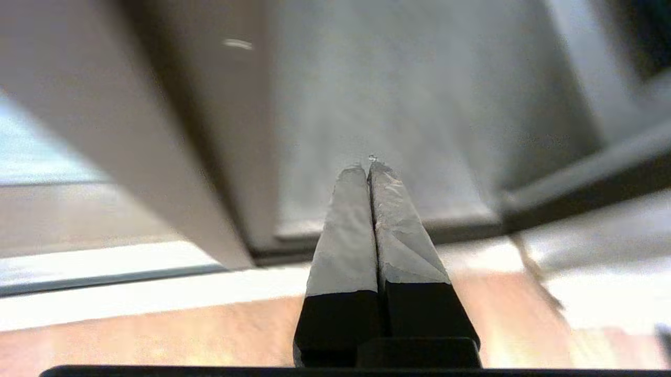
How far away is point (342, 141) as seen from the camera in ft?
4.47

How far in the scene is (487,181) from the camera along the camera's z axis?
141.7 centimetres

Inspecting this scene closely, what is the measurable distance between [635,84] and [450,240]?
3.160ft

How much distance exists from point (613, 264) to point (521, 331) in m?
0.36

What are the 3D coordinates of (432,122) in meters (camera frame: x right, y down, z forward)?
(0.421, -0.300, 1.465)

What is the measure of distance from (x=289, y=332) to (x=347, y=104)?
0.90 meters

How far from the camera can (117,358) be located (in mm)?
1043

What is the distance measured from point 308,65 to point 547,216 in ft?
3.51

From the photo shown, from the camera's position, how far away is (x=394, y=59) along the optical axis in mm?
1535

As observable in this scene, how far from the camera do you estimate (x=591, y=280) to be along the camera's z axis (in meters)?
1.04

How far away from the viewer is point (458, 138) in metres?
1.46

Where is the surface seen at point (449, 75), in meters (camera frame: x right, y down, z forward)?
(0.527, -0.537, 1.561)

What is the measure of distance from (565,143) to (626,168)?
759 millimetres

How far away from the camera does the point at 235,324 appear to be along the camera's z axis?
1117mm

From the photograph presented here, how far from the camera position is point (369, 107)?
1.43 m

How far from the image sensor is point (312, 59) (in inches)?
57.12

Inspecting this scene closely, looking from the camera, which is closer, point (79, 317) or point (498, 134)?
point (79, 317)

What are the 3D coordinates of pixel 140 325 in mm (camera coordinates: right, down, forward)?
(-616, 424, 1080)

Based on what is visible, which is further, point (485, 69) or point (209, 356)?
point (485, 69)

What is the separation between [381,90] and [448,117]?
31.7 cm
